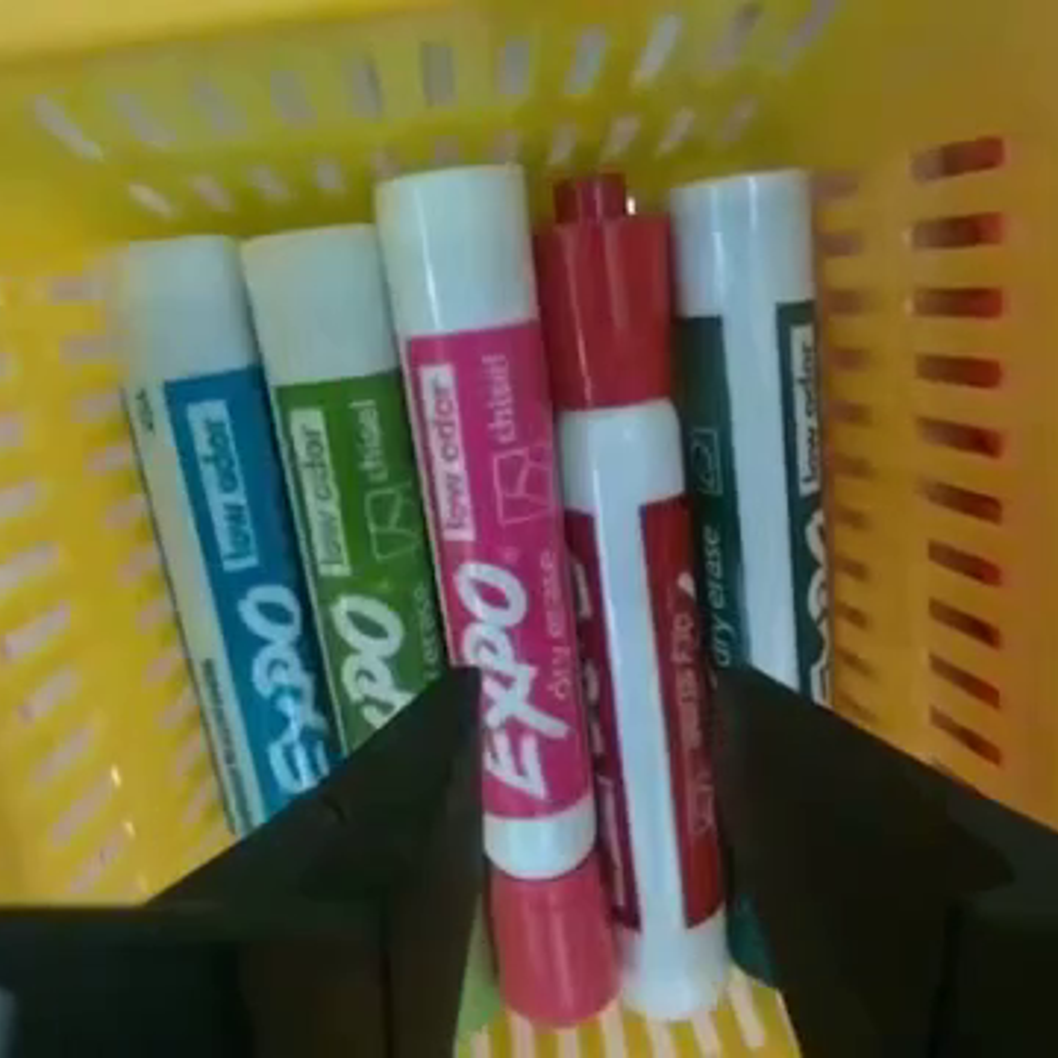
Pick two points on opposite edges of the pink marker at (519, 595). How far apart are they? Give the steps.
Real size ≈ 1.6 cm
Edge pixels: (442, 605), (567, 589)
Size in pixels = √((567 − 442)² + (605 − 589)²) = 126 px
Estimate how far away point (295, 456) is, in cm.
11.7
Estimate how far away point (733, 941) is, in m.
0.136
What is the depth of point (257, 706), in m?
0.125
